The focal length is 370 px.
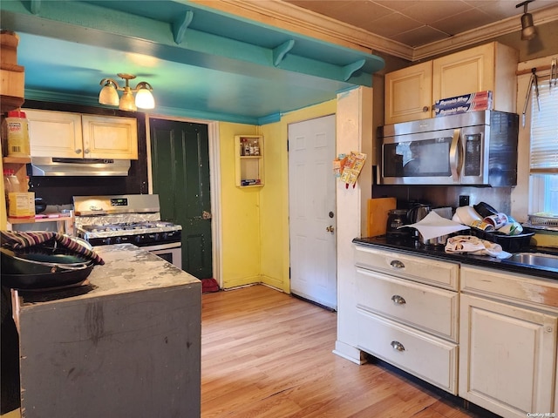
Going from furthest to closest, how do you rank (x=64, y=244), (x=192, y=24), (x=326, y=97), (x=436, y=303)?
1. (x=326, y=97)
2. (x=436, y=303)
3. (x=192, y=24)
4. (x=64, y=244)

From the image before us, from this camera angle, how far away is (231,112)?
14.0 feet

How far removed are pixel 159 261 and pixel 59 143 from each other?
7.75ft

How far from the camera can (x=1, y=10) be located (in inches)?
54.3

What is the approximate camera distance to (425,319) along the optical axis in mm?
2180

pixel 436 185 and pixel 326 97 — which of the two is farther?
pixel 326 97

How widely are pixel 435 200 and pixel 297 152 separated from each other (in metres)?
1.68

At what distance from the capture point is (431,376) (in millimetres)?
2174

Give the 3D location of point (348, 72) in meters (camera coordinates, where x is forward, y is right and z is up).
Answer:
(2.45, 0.46, 0.91)

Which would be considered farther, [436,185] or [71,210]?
[71,210]

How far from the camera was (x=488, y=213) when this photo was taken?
2301mm

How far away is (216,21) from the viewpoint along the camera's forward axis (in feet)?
5.73

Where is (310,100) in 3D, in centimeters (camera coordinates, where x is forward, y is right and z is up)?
(362, 32, 108)

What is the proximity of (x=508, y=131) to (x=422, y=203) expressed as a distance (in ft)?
2.50

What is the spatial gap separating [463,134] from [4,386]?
99.3 inches

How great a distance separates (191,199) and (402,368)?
292cm

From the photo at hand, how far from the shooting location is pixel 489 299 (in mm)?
1892

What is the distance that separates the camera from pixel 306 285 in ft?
13.2

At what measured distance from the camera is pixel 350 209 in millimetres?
2666

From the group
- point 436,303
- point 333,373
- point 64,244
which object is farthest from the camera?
point 333,373

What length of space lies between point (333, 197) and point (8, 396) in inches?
115

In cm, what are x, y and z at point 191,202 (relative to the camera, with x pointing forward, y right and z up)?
(432, -104, 8)

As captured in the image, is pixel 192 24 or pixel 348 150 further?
pixel 348 150
